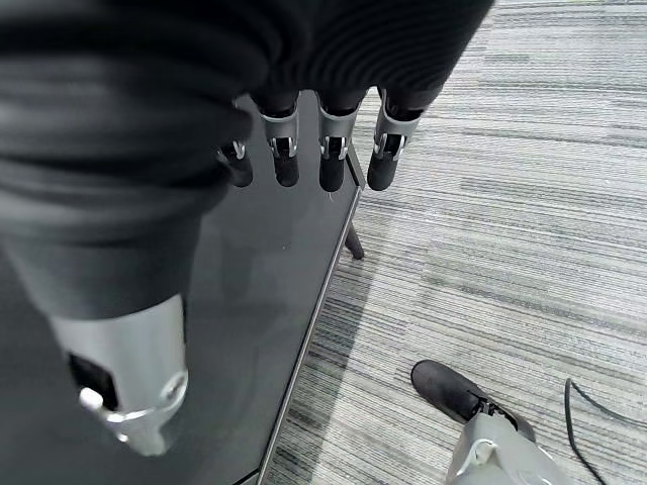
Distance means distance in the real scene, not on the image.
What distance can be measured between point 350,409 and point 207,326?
17.70 inches

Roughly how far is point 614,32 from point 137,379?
1005mm

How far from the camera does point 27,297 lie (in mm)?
133

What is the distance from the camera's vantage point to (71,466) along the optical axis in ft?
0.543

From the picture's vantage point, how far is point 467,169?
0.661 metres

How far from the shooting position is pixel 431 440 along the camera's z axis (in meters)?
0.534

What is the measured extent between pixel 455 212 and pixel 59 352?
2.147ft

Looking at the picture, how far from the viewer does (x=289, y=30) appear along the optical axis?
0.203 ft

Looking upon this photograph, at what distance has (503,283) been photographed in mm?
571

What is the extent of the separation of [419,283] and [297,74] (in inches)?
23.46

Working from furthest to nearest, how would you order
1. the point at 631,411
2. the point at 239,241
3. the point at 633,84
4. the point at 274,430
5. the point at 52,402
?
1. the point at 633,84
2. the point at 631,411
3. the point at 274,430
4. the point at 239,241
5. the point at 52,402

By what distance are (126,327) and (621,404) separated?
26.54 inches

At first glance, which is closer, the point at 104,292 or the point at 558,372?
the point at 104,292

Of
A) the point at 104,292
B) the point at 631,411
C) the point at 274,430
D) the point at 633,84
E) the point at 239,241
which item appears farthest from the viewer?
the point at 633,84

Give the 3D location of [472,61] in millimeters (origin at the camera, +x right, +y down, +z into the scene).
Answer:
(381, -452, 736)

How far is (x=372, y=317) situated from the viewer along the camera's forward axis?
24.81 inches

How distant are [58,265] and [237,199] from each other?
182 mm

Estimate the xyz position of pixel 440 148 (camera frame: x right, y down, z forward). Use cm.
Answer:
(29.0, -23.9, 69.7)

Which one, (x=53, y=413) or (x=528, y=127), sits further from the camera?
(x=528, y=127)

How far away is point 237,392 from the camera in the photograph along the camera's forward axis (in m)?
0.290

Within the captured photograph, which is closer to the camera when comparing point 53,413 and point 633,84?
point 53,413

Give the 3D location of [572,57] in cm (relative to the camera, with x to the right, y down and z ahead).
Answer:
(55.0, -41.5, 65.5)

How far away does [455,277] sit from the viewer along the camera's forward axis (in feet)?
1.972
